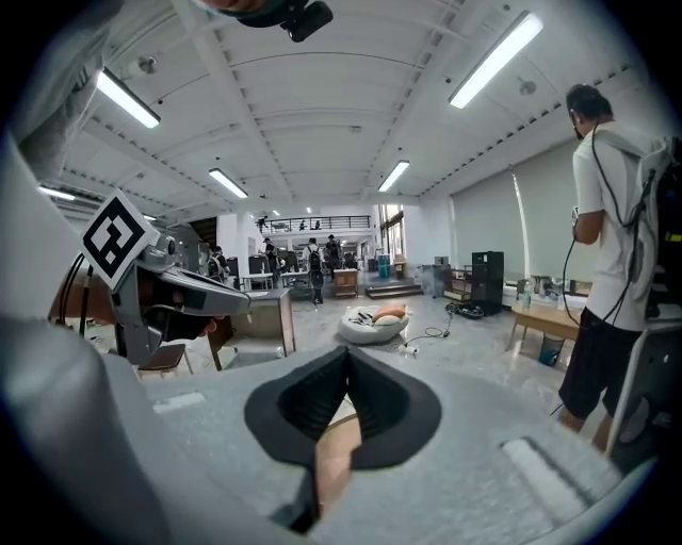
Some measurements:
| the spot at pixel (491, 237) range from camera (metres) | 2.60 |
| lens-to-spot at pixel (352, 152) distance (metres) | 2.48 |
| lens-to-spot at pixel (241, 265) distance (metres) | 4.10 |
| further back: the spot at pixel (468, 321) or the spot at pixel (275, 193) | spot at pixel (275, 193) |
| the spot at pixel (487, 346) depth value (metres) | 1.37 |
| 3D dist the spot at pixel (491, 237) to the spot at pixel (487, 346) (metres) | 2.39 |
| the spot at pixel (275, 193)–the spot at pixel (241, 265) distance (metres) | 2.21 |
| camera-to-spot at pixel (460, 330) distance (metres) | 1.88 |
